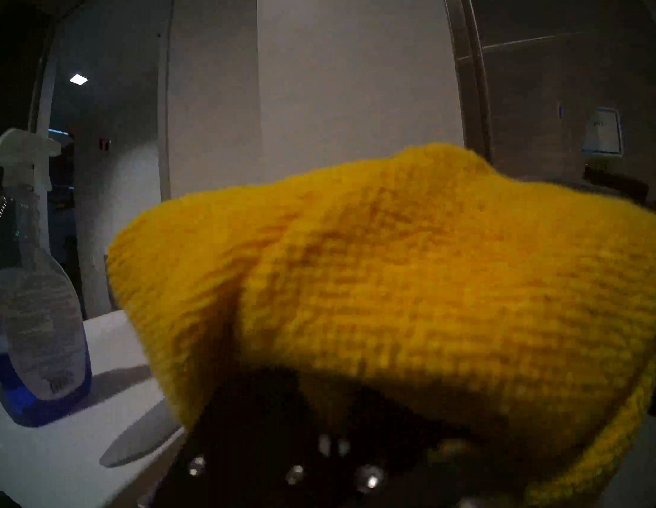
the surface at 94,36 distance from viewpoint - 1627mm
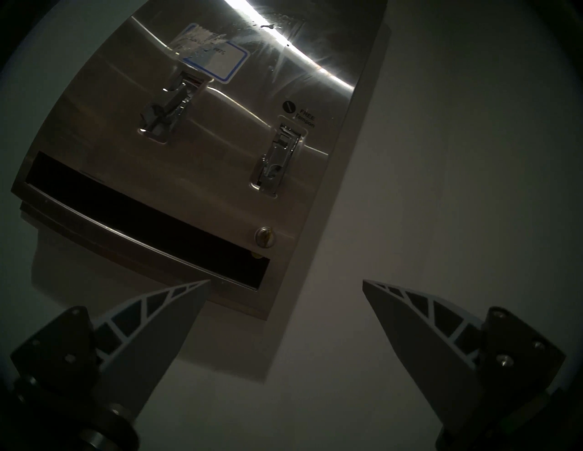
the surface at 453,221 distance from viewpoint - 382mm
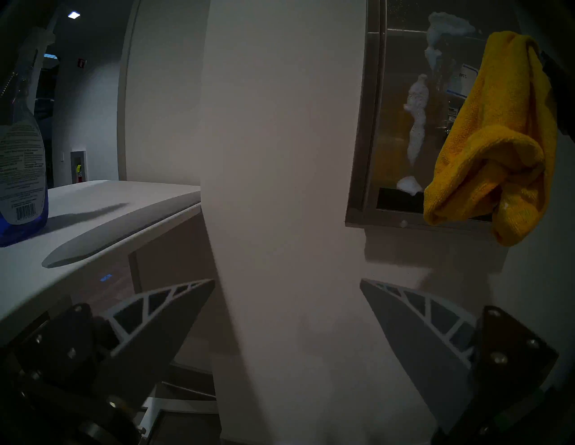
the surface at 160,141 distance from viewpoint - 660mm
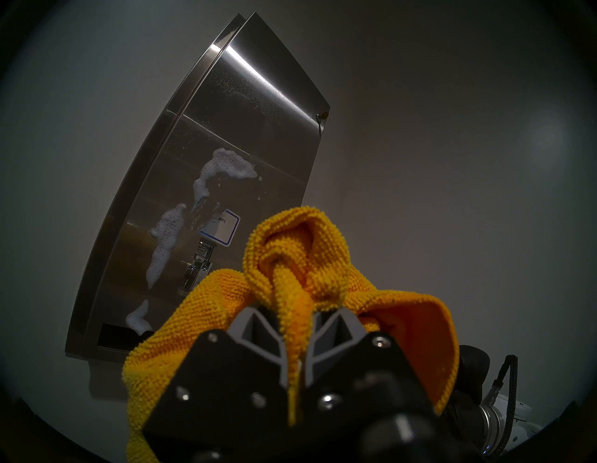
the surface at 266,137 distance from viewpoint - 441mm
